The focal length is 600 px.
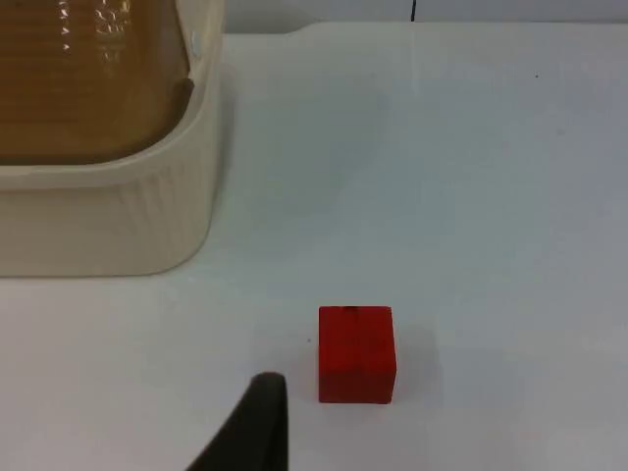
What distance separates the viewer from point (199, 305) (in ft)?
1.540

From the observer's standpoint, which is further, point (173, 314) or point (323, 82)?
point (323, 82)

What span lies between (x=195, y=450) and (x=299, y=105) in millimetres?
377

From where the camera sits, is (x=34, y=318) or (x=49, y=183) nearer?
(x=49, y=183)

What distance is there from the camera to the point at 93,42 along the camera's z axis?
373 mm

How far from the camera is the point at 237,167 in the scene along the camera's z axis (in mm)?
571

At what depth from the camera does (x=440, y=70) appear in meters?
0.672

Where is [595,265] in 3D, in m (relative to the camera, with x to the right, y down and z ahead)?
(0.228, 0.010, 0.488)

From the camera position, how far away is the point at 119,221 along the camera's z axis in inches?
16.87

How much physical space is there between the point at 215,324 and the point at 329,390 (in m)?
0.111

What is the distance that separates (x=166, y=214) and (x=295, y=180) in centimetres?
15.5

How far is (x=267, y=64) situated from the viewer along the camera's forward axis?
2.241ft

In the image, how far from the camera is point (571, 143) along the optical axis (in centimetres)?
58.6

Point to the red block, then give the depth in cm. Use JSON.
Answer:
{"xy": [357, 354], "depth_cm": 37.8}

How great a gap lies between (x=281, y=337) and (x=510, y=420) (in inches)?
6.70

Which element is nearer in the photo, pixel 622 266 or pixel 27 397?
pixel 27 397

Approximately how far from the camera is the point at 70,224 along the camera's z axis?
428 mm

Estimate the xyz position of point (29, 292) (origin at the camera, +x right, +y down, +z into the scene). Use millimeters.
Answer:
(-225, 32, 480)
